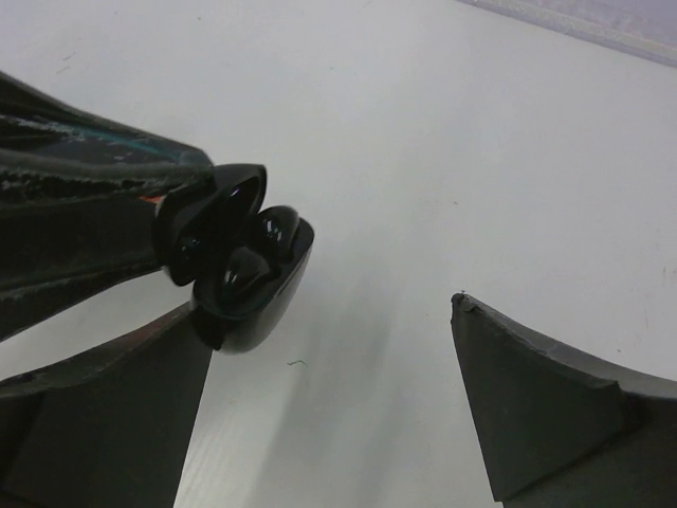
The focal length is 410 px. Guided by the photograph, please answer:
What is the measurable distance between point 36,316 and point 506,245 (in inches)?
10.22

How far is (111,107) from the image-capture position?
307mm

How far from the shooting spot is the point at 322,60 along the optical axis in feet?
1.15

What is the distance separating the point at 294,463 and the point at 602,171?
0.30m

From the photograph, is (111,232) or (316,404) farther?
(316,404)

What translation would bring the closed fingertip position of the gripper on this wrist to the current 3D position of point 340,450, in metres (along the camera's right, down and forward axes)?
(0.003, 0.084, 0.062)

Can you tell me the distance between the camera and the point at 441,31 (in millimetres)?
383

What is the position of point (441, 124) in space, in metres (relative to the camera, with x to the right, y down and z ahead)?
(0.082, -0.104, 0.326)

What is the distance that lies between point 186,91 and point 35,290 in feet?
0.87

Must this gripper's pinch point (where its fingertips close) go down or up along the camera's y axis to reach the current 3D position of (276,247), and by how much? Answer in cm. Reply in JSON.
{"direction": "up", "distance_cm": 1.9}

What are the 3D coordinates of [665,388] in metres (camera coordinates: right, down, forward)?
(0.054, 0.022, 0.067)

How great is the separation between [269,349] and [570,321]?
0.19m

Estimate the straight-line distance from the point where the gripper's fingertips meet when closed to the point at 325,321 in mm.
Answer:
97

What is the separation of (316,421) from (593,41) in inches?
16.84

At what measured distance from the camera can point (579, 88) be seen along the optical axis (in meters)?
0.36

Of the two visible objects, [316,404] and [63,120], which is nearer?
[63,120]

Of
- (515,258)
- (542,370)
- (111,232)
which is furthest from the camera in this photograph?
(515,258)

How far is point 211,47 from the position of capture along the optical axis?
34.6 cm

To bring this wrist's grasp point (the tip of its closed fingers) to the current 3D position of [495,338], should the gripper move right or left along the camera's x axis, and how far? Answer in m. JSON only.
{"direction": "right", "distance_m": 0.043}

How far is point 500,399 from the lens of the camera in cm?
10.6

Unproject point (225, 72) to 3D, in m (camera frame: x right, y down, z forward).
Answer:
(-0.092, -0.149, 0.334)

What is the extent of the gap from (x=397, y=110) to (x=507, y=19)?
180 mm

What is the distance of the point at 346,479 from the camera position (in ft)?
0.68

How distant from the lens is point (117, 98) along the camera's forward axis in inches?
12.26

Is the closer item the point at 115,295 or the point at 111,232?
the point at 111,232

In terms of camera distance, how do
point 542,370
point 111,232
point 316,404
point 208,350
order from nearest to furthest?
point 542,370 < point 111,232 < point 208,350 < point 316,404

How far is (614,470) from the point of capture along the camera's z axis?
2.58 inches
